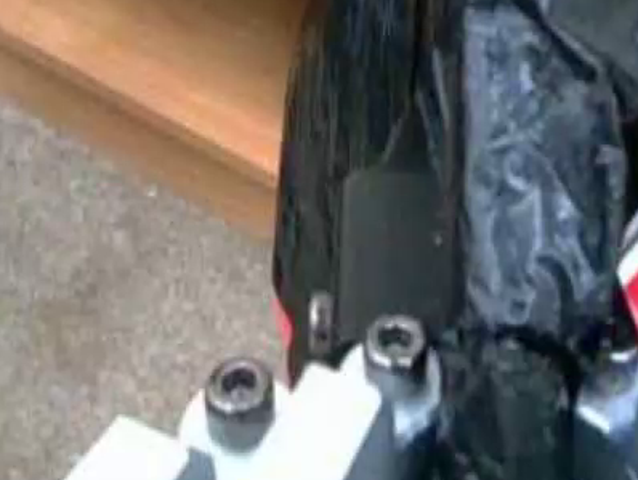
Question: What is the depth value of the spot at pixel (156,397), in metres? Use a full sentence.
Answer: The depth of the spot at pixel (156,397) is 0.577 m.

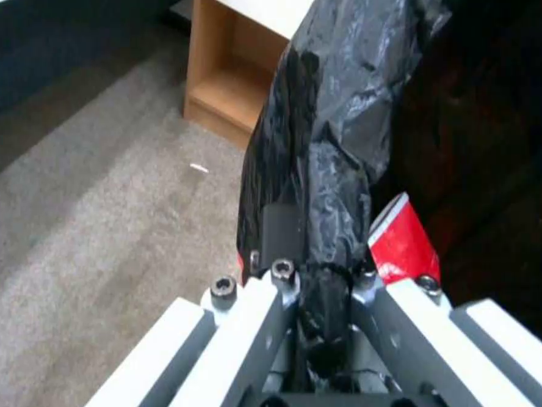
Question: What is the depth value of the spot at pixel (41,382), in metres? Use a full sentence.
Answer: The depth of the spot at pixel (41,382) is 0.437 m.

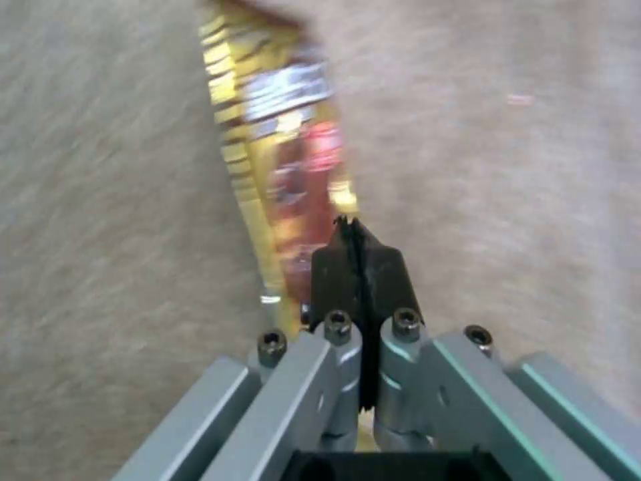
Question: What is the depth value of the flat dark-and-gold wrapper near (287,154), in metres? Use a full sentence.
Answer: The depth of the flat dark-and-gold wrapper near (287,154) is 0.168 m.

